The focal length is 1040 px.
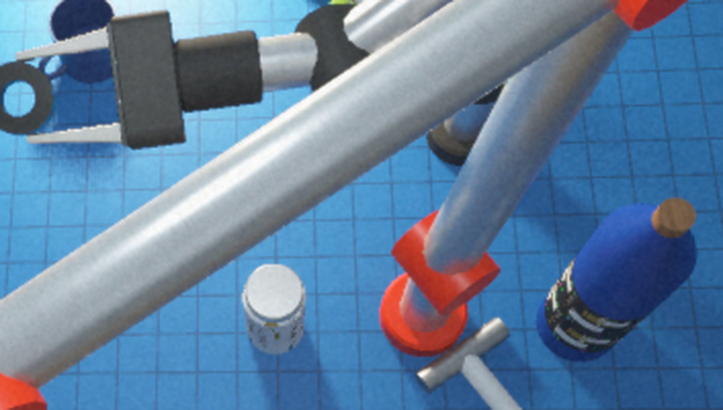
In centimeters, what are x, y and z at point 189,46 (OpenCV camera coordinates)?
(-15.0, -13.9, 91.4)

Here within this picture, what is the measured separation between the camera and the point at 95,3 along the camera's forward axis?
1.277 m

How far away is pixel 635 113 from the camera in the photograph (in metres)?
1.322

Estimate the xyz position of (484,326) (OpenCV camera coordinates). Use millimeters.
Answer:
(133, 135, 1181)

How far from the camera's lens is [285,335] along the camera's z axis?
43.52 inches

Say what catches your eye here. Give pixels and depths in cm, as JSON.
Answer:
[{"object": "jar", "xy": [275, 308], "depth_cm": 105.7}, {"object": "mug", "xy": [76, 21], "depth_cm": 130.3}]

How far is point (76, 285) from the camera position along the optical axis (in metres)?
0.550

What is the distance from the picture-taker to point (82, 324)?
0.550m

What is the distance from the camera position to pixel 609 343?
3.711ft

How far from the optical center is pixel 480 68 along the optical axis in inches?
23.61

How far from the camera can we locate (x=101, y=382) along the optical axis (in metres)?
1.143

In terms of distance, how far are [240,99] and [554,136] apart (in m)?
0.284
